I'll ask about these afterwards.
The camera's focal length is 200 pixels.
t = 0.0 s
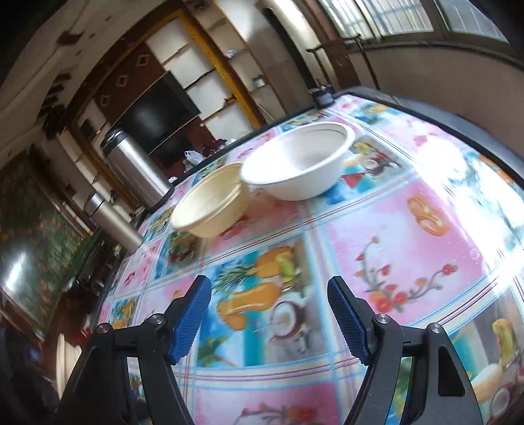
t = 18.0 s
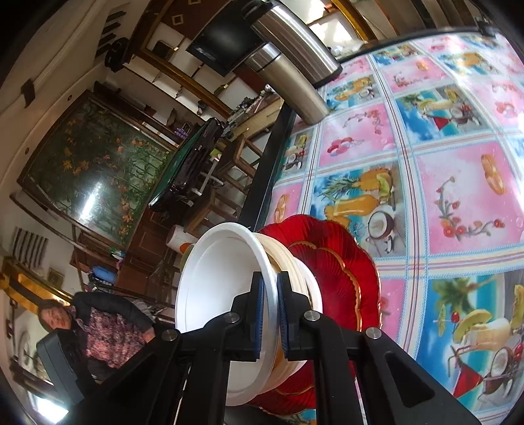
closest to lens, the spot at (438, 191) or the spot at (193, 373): The spot at (193, 373)
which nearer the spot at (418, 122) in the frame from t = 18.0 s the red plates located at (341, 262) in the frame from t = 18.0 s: The red plates located at (341, 262) in the frame from t = 18.0 s
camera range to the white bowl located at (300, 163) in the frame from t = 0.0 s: 30 cm
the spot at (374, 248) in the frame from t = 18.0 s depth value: 18 cm
